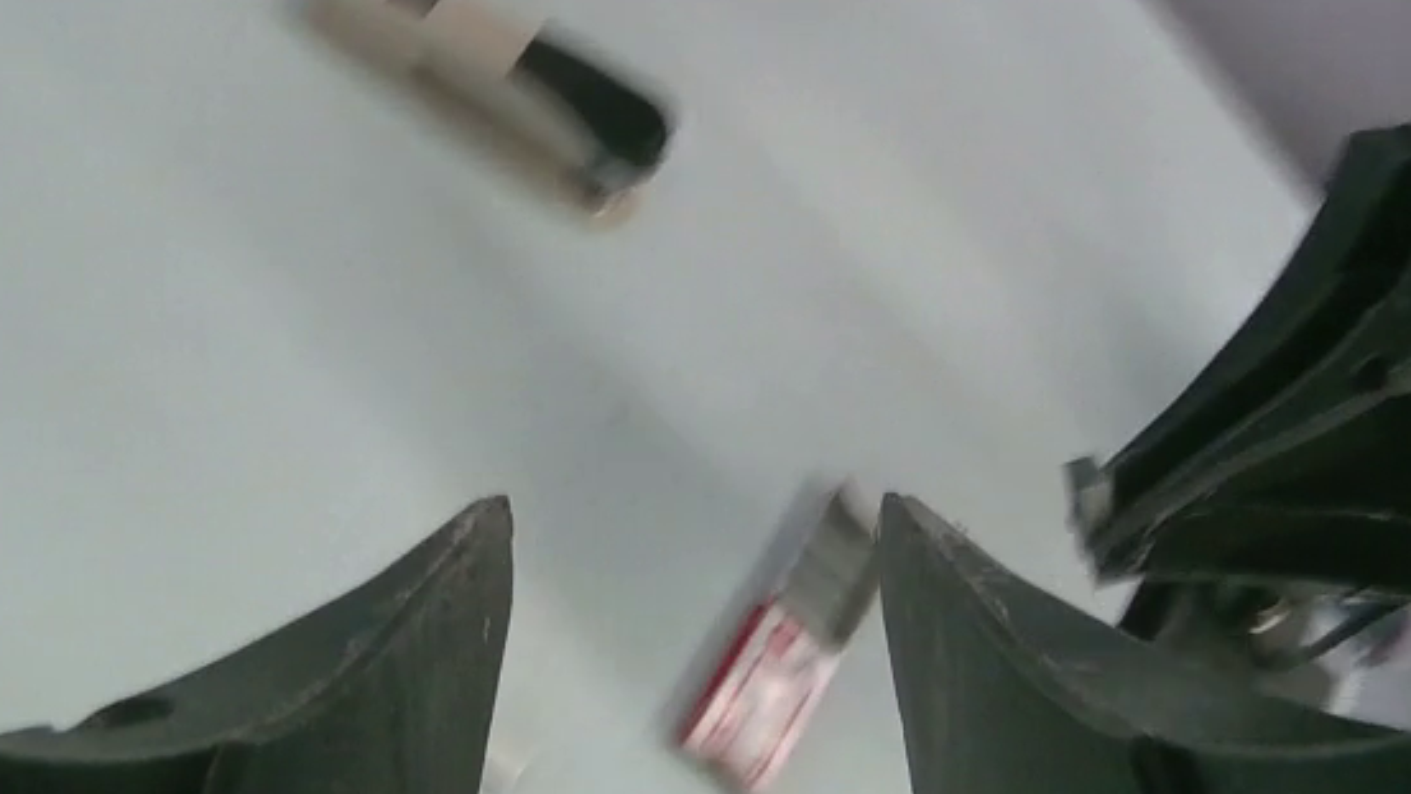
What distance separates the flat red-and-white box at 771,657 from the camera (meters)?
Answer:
The flat red-and-white box at 771,657 sits about 0.396 m away.
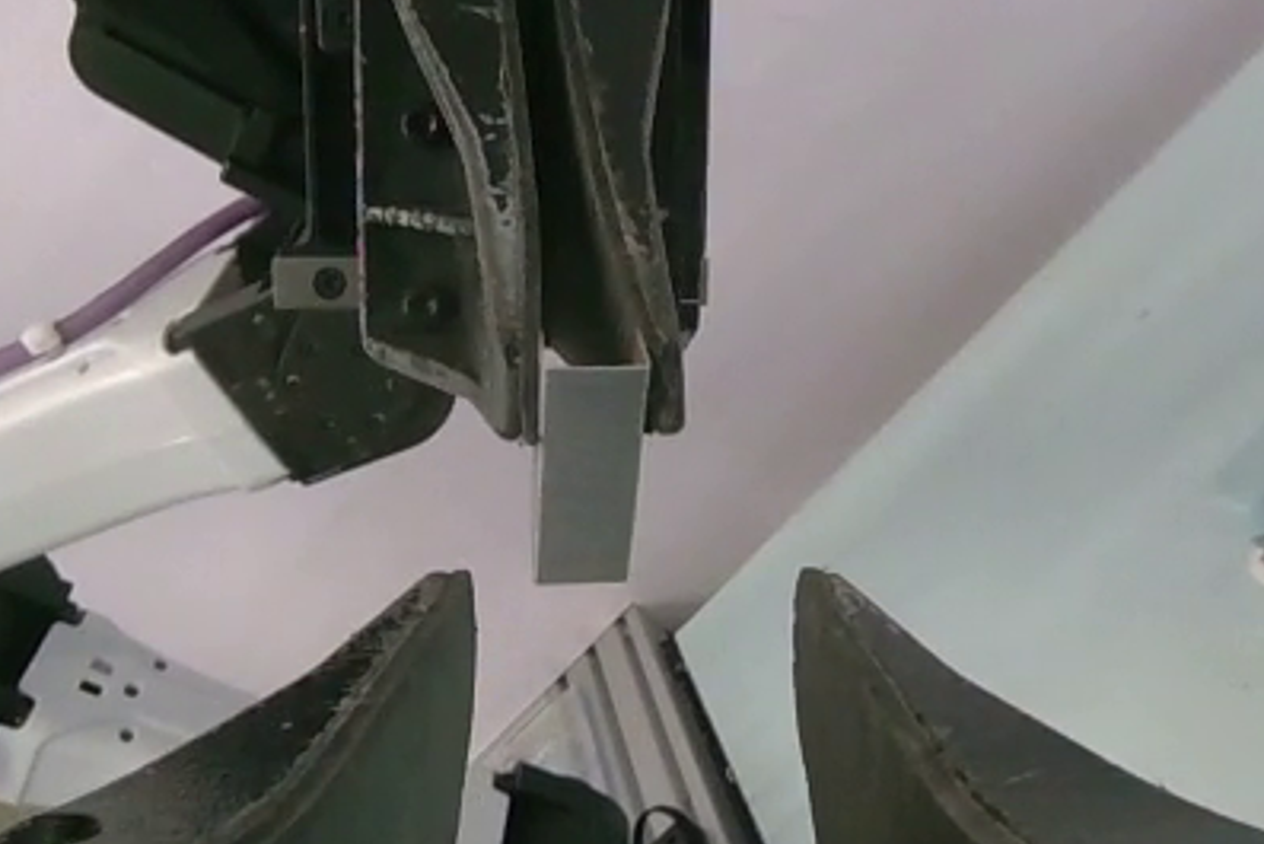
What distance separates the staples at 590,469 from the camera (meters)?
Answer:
The staples at 590,469 sits about 0.164 m away.
